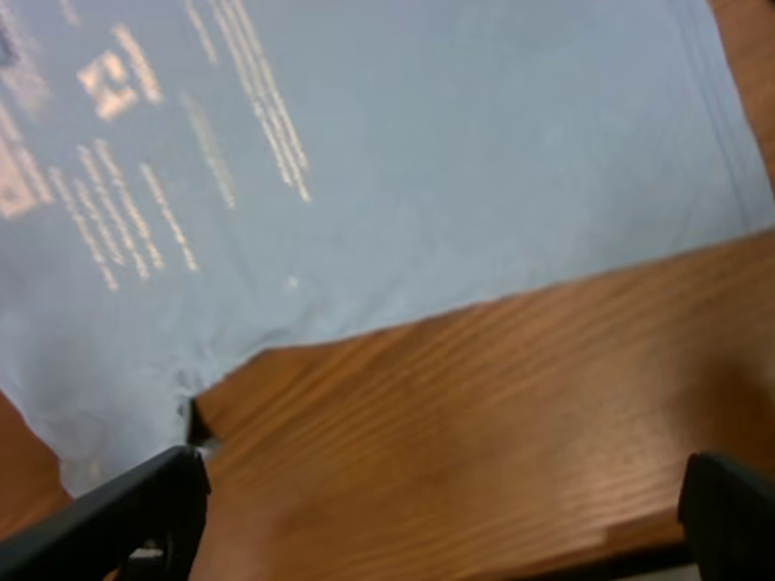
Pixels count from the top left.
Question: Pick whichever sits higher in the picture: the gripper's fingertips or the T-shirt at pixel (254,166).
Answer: The T-shirt at pixel (254,166) is higher in the picture.

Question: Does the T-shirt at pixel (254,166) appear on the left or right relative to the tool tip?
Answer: Left, judging by the image.

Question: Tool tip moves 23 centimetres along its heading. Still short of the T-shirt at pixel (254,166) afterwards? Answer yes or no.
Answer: Yes

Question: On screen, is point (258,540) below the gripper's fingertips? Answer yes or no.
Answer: Yes.

